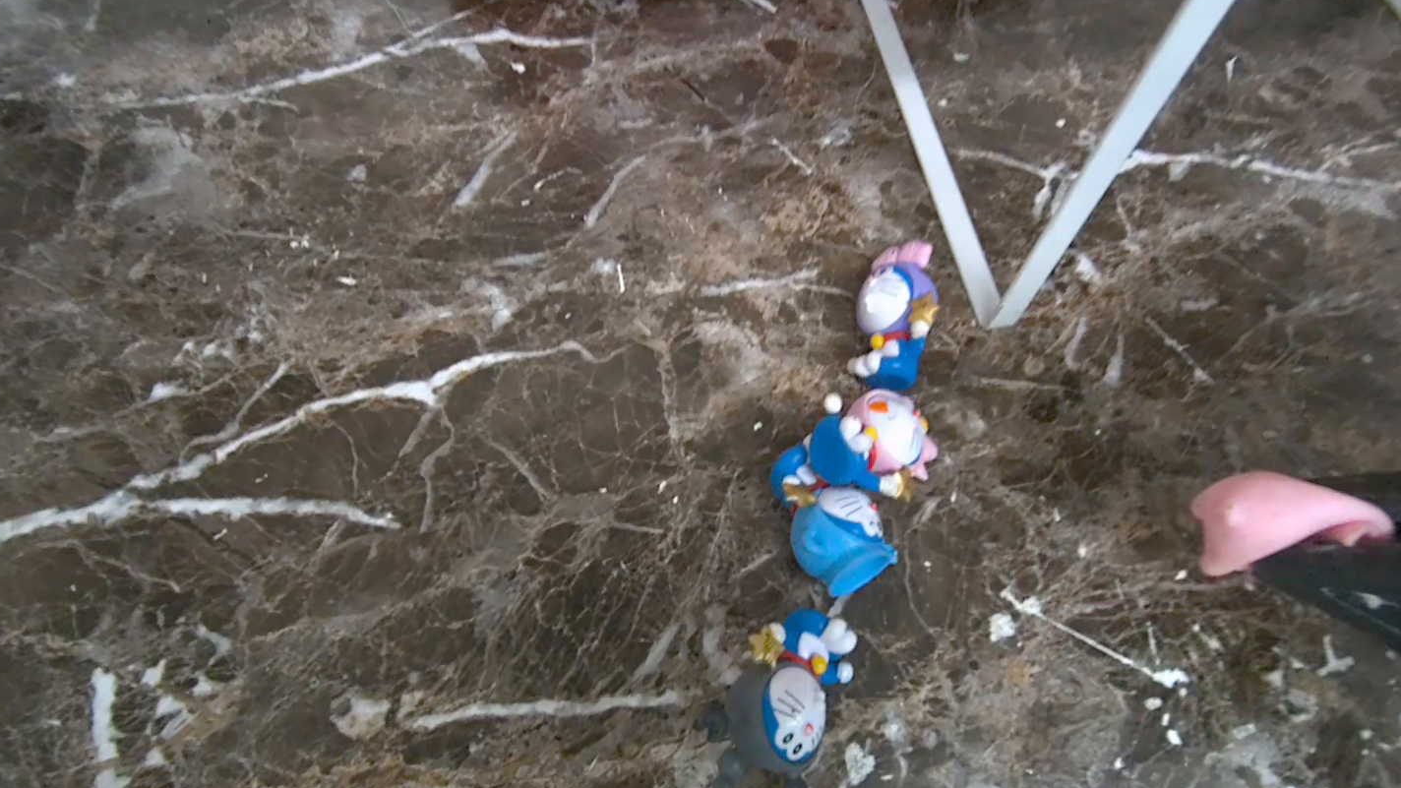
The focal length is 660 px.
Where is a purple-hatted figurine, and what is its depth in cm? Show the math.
Position in the image: (899, 302)
Edge pixels: (855, 310), (934, 319)
Size in pixels = √((934 - 855)² + (319 - 310)²) = 80 px
Actual size ≈ 2.9 cm
Distance from the camera = focal length · actual size / size in pixels = 660 · 2.9 / 80 = 23.9 cm
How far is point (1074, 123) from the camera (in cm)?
30.6
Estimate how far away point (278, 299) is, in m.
0.25
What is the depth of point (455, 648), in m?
0.21
